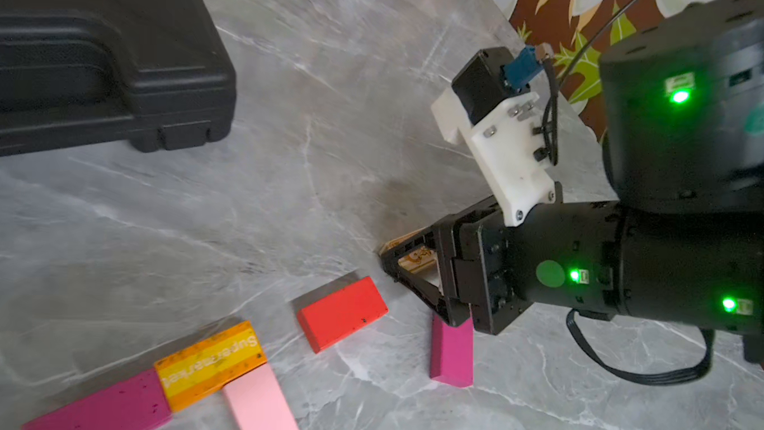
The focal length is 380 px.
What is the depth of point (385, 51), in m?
0.418
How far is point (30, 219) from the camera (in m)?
0.228
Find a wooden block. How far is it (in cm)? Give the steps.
Position in the image: (352, 308)
Endpoints: (304, 334), (379, 292)
Apparent size = √((379 - 304)² + (334 - 292)²) = 86 px
Actual size ≈ 6.2 cm
Distance = focal length × actual size / apparent size = 380 × 6.2 / 86 = 27.4 cm
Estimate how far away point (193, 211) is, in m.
0.268
